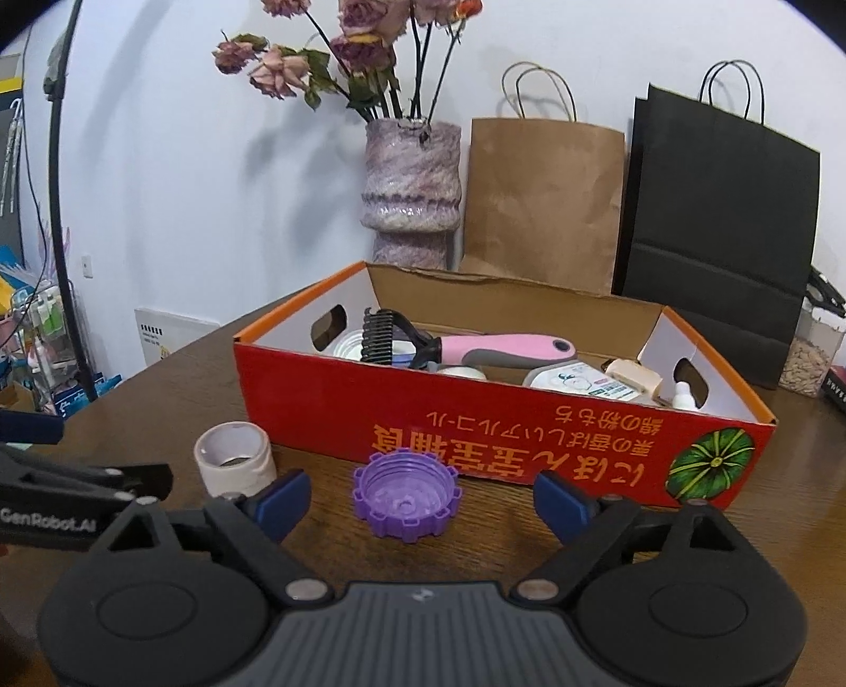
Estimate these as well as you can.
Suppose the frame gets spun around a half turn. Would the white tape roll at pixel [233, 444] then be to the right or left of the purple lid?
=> Right
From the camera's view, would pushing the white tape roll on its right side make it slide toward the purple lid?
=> No
